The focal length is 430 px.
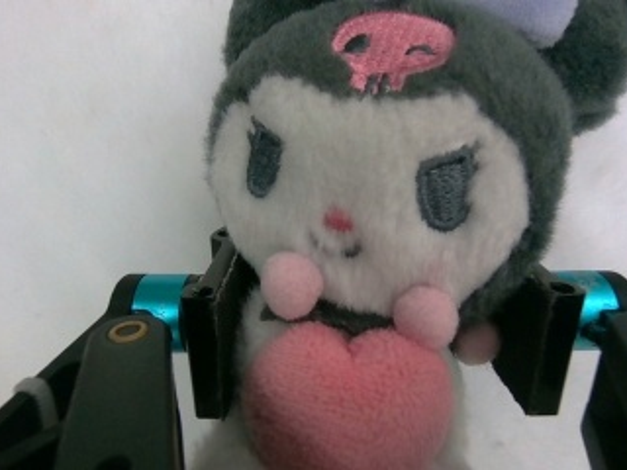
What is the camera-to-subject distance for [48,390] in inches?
2.44

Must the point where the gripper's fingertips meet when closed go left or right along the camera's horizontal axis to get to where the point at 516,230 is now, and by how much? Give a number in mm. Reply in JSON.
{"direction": "right", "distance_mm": 20}

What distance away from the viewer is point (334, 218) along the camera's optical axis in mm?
61

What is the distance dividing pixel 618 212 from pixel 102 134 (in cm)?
15.9

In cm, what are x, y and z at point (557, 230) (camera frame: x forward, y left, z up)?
(11.8, -6.8, 0.1)

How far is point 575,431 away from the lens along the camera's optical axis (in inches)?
4.34

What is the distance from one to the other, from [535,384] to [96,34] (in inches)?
6.56

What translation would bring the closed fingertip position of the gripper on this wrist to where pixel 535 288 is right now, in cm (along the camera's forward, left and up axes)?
(-3.9, -2.9, -0.3)

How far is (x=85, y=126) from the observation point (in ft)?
0.47

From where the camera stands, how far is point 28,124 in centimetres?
14.6

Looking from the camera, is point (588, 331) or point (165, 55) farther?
point (165, 55)

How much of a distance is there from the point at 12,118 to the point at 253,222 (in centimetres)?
12.9

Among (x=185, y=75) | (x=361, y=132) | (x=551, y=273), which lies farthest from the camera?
(x=185, y=75)

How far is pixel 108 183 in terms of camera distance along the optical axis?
0.454ft

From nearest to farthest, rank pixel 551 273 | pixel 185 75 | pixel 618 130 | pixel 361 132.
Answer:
1. pixel 361 132
2. pixel 551 273
3. pixel 618 130
4. pixel 185 75

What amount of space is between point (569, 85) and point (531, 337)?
4.3cm

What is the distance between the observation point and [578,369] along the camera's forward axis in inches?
3.60

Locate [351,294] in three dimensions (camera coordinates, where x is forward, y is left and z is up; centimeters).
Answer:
(6.4, -0.6, -0.9)

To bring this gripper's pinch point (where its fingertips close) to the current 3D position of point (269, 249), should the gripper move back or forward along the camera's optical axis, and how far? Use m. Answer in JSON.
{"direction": "back", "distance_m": 0.044}

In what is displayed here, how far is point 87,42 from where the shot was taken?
148 millimetres

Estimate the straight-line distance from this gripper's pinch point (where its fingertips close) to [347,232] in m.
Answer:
0.05

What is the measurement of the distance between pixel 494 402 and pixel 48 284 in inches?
5.46

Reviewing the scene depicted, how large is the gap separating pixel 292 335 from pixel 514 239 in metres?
0.04

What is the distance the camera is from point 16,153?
145 mm

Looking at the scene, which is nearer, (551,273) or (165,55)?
(551,273)

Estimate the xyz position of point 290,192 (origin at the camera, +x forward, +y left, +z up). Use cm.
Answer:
(6.4, 0.3, 0.6)
